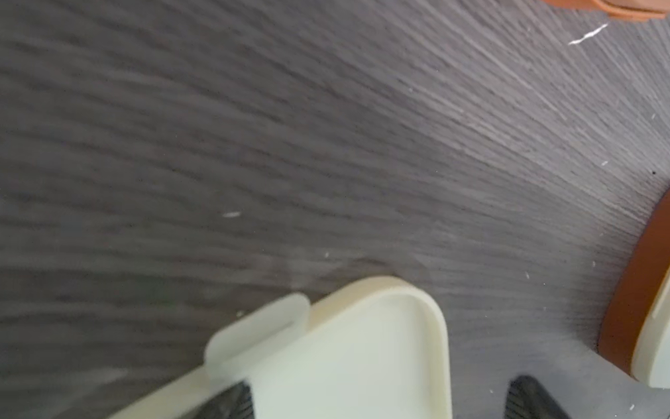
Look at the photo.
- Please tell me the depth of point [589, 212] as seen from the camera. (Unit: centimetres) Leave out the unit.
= 18.4
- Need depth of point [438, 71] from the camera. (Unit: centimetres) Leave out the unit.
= 10.4
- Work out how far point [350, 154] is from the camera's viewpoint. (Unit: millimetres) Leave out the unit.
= 98
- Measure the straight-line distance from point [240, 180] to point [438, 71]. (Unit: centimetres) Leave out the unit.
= 5.3
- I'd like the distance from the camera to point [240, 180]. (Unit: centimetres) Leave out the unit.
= 8.6
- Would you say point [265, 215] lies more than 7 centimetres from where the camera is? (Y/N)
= Y.
